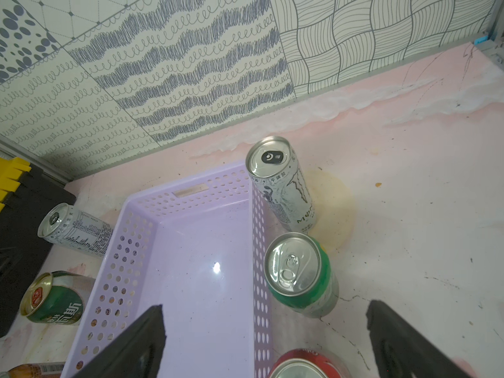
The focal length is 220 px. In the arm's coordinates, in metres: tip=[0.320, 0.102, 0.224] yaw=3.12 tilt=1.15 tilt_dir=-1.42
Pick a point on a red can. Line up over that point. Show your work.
Red can: at (306, 370)
Where the gripper would land: (328, 349)
Error right in the image ≈ -0.004 m
Error up in the image ≈ -0.018 m
Image right, in the arm's axes = (cos(yaw), sin(yaw)) = (cos(3.12), sin(3.12)) = (-1.000, 0.022)
Image up, in the arm's axes = (-sin(yaw), cos(yaw)) = (-0.022, -1.000)
Move = error right × image right + error up × image up = -0.004 × (-1.000, 0.022) + (-0.018) × (-0.022, -1.000) = (0.004, 0.018) m
Goal = tip + move = (0.320, 0.102) + (0.004, 0.018) = (0.324, 0.120) m
Distance to move = √(0.004² + 0.018²) = 0.018 m
Lined up before the move (within 0.02 m)? 0.018 < 0.02, so yes
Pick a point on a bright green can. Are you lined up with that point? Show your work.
Bright green can: at (300, 273)
Where the gripper would land: (328, 349)
Error right in the image ≈ -0.002 m
Error up in the image ≈ 0.047 m
Image right, in the arm's axes = (cos(yaw), sin(yaw)) = (cos(3.12), sin(3.12)) = (-1.000, 0.022)
Image up, in the arm's axes = (-sin(yaw), cos(yaw)) = (-0.022, -1.000)
Move = error right × image right + error up × image up = -0.002 × (-1.000, 0.022) + 0.047 × (-0.022, -1.000) = (0.001, -0.047) m
Goal = tip + move = (0.320, 0.102) + (0.001, -0.047) = (0.321, 0.055) m
Distance to move = √(0.001² + (-0.047)²) = 0.047 m
Lined up (within 0.02 m)? 0.047 ≥ 0.02, so no
